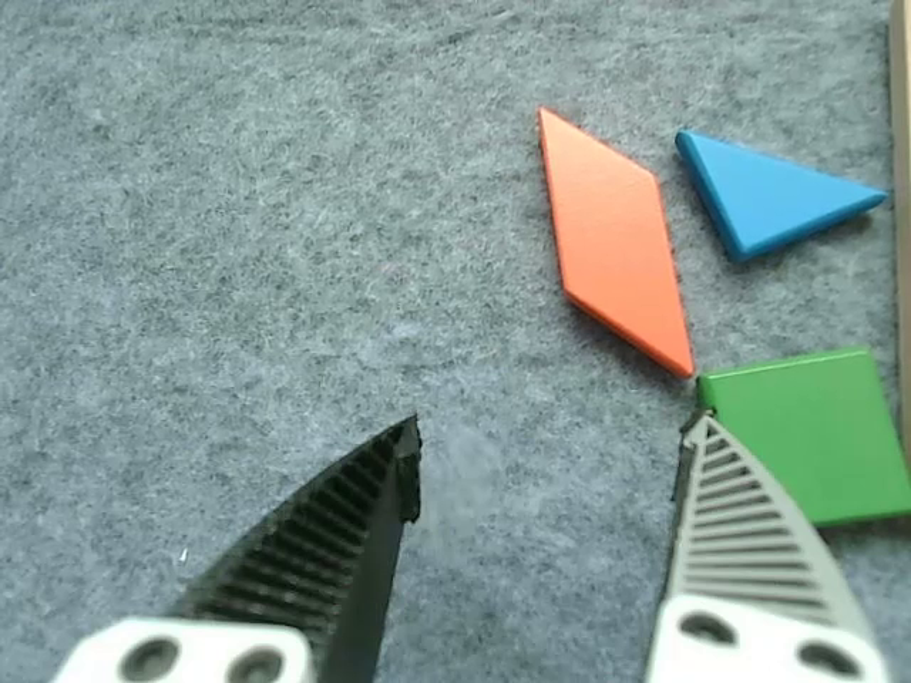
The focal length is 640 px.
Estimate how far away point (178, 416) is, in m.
0.171
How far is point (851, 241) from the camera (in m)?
0.148
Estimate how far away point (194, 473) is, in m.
0.167
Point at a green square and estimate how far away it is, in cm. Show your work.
Location: (819, 434)
Edges: (789, 359), (820, 526)
Size in pixels = √((820 − 789)² + (526 − 359)²) = 170 px
Actual size ≈ 3.4 cm
Depth = focal length × actual size / size in pixels = 640 × 3.4 / 170 = 12.8 cm
